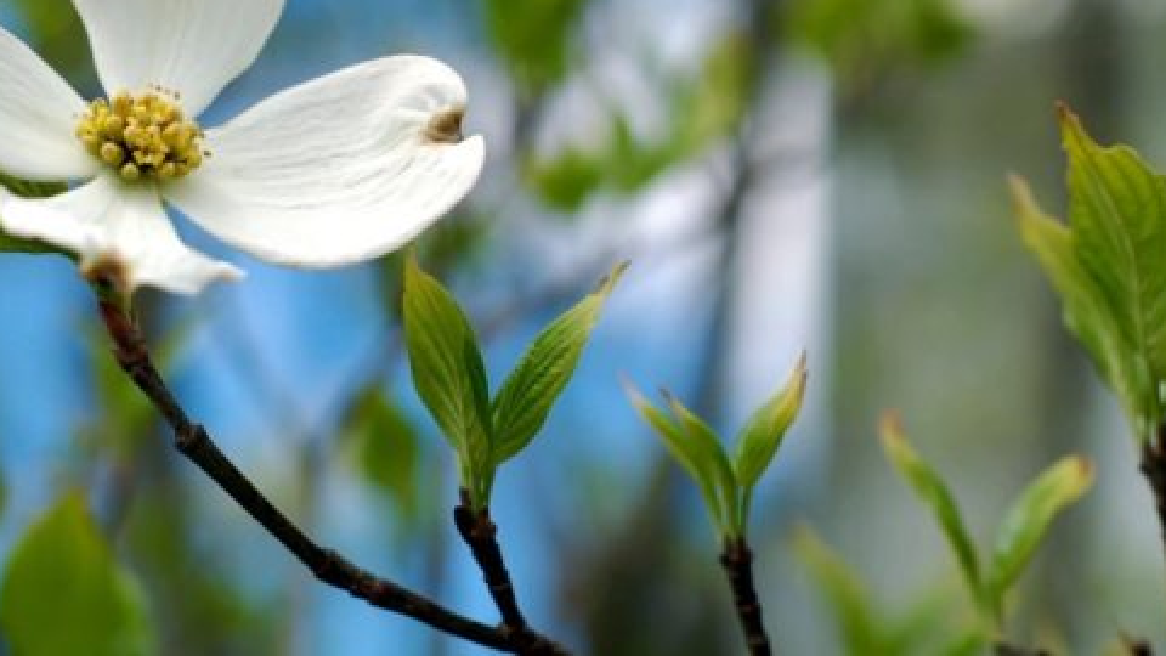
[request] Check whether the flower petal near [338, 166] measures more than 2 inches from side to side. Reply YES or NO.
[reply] NO.
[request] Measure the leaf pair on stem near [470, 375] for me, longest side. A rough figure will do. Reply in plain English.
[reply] I'd put the leaf pair on stem near [470, 375] at 1 inch.
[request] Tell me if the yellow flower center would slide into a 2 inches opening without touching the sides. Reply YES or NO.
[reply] YES.
